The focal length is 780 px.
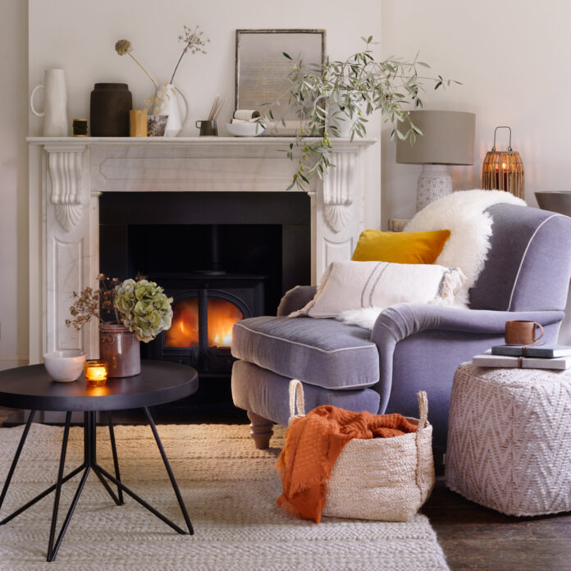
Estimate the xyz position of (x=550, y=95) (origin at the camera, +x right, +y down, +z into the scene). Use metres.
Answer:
(1.42, -1.02, 4.16)

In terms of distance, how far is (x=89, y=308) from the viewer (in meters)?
2.21

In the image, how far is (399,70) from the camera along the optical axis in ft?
13.8

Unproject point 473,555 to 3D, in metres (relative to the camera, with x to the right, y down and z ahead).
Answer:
(0.49, 0.71, 2.04)

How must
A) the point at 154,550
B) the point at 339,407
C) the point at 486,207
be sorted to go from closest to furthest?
the point at 154,550 → the point at 339,407 → the point at 486,207

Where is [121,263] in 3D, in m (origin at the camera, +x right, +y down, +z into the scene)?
(-0.87, -0.12, 4.11)

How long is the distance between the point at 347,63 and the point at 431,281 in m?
1.46

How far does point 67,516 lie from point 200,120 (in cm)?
248

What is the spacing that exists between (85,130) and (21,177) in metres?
0.54

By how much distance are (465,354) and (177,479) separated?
3.56 feet

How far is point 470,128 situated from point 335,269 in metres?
1.31

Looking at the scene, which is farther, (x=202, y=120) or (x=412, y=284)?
(x=202, y=120)

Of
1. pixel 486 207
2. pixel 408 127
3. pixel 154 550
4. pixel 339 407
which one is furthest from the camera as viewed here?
pixel 408 127

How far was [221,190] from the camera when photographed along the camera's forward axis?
4.06 m

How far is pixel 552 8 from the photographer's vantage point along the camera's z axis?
4.15 metres

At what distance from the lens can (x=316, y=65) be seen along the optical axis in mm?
3824

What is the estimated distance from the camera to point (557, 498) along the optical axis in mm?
2297

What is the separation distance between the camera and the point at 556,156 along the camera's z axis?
4180 mm

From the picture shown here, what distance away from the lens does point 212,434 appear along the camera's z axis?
330cm

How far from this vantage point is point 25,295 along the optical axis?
14.1ft

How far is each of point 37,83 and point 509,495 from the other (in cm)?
312

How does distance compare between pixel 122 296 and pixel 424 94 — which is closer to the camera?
pixel 122 296

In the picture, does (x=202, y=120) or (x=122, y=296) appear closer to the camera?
(x=122, y=296)
